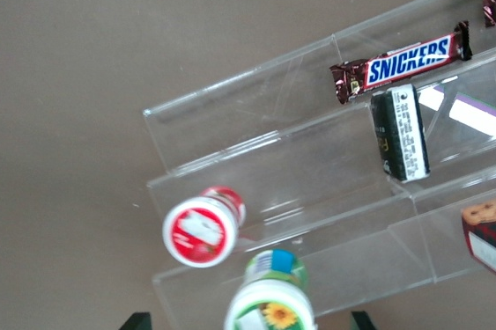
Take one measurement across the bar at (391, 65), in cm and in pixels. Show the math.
Real size ≈ 13.9 cm
Endpoints: (335, 85), (468, 39)
Apparent size = √((468 − 335)² + (85 − 39)²) = 141 px
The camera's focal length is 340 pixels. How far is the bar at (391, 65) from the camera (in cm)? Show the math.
Distance = focal length × real size ÷ apparent size = 340 × 13.9 ÷ 141 = 33.5 cm
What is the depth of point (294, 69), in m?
0.398
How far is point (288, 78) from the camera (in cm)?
40.1
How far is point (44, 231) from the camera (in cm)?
45.8
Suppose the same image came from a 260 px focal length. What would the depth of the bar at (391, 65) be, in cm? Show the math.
Distance = focal length × real size ÷ apparent size = 260 × 13.9 ÷ 141 = 25.6 cm
